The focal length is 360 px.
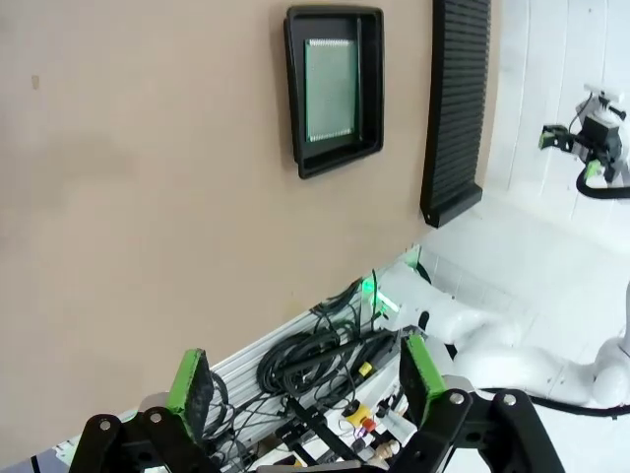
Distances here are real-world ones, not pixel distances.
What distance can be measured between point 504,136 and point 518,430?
181.4cm

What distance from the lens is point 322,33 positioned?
352 mm

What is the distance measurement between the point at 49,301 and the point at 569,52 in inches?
72.41

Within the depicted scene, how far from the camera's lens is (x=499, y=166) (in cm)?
162.7

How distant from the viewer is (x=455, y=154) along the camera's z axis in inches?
23.91

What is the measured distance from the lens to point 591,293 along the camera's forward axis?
1.389 meters

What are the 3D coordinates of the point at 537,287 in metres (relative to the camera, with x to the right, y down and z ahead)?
(1.204, 0.249, 1.642)

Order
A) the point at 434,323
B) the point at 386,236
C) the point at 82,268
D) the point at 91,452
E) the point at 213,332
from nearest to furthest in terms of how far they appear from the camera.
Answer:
1. the point at 91,452
2. the point at 82,268
3. the point at 213,332
4. the point at 386,236
5. the point at 434,323

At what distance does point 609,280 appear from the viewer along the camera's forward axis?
1.288 metres

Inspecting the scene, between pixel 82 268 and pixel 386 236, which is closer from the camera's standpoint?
pixel 82 268

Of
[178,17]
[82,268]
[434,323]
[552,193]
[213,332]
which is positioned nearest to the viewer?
[178,17]

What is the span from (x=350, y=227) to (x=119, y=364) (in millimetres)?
369

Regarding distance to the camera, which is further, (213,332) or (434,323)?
(434,323)

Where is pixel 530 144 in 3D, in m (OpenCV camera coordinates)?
(1.040, -0.463, 1.453)

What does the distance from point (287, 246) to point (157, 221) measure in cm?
18.2

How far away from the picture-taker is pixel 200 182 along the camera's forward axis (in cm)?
34.2

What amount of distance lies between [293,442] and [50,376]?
782mm

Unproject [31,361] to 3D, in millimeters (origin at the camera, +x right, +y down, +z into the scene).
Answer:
(-300, 128, 278)

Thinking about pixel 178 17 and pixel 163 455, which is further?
pixel 178 17

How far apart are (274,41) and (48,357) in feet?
1.339

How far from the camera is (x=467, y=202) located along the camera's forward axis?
2.210 feet

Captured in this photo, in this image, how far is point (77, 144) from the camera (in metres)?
0.246

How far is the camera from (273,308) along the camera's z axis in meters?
0.493
